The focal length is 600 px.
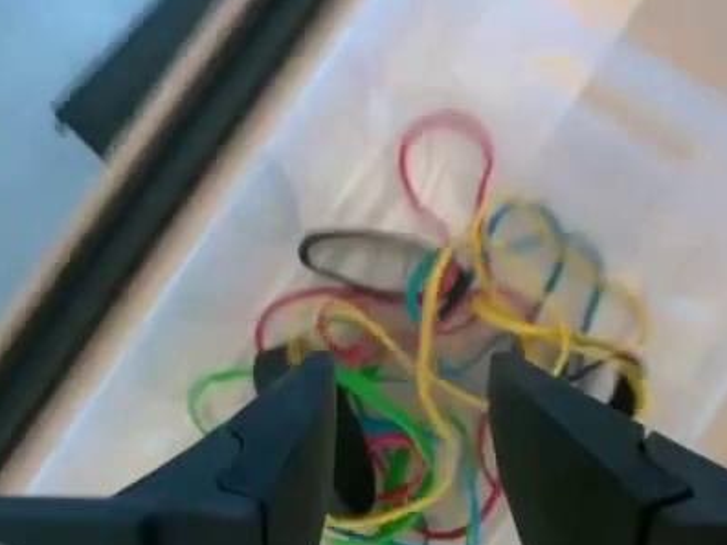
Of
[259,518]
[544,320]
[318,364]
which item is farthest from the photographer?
[544,320]

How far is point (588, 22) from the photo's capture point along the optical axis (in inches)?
8.81

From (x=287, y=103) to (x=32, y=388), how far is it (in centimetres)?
14.0

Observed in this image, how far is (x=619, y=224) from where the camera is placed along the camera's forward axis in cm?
21.8

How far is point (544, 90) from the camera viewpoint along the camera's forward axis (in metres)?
0.222

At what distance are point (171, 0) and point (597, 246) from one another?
185 millimetres

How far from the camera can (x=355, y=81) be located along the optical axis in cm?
22.3

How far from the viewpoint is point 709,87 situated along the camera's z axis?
0.728 feet

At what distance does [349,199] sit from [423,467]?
0.098 meters

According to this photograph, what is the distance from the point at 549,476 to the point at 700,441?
16.5 cm

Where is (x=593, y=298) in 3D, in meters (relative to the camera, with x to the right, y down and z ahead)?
(0.082, 0.009, 0.215)

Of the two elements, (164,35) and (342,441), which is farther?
(164,35)

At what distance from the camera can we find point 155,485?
2.33 inches

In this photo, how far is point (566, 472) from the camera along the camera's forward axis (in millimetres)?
75

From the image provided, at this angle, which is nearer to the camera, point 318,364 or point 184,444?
point 318,364

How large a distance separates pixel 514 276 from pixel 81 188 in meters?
0.166

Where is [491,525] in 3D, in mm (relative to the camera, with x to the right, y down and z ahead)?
(44, 88, 208)

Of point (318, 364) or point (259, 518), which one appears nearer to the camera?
point (259, 518)

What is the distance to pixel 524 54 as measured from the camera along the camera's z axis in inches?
8.78

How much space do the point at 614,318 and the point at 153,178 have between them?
0.172 m

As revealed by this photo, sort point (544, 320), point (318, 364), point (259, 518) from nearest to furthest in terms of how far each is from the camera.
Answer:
point (259, 518), point (318, 364), point (544, 320)

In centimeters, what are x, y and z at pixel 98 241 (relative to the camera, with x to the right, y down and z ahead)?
(-9.7, -1.1, 21.2)

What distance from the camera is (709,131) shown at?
22.1cm
